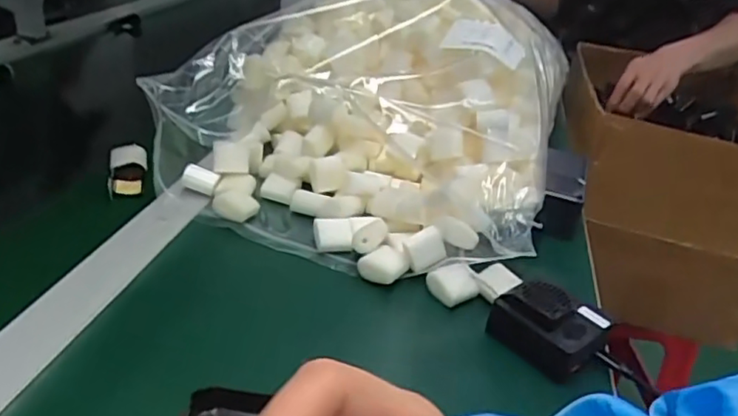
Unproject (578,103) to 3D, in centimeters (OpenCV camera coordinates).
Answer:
(33.6, -16.8, 95.1)

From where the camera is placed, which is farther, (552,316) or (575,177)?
(575,177)

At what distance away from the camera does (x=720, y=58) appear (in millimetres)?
1081

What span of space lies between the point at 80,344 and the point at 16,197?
0.95 m

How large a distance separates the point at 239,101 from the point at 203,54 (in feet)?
0.42

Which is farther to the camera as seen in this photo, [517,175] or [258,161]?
[258,161]

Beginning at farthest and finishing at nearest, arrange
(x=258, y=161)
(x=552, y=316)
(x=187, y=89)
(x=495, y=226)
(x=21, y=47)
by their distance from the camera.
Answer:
(x=21, y=47), (x=258, y=161), (x=187, y=89), (x=495, y=226), (x=552, y=316)

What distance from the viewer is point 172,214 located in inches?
23.26

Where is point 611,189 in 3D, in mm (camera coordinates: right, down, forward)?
(334, -26, 820)

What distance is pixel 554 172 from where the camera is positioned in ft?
2.27

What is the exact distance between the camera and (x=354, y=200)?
613 mm

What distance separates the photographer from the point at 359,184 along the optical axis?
648 millimetres

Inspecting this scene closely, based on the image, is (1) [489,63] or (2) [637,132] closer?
(1) [489,63]

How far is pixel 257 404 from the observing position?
1.254 feet

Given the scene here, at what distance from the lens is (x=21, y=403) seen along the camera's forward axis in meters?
0.38

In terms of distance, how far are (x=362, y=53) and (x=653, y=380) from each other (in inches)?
31.76

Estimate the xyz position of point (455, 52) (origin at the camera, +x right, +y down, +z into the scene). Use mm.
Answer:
(92, -166, 633)

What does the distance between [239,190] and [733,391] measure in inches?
18.13

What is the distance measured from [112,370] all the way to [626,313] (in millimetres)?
737

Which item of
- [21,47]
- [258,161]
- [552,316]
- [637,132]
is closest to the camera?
[552,316]

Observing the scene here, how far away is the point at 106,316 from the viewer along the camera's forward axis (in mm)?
466

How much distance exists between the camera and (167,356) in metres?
0.48

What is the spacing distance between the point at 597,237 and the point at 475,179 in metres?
0.37
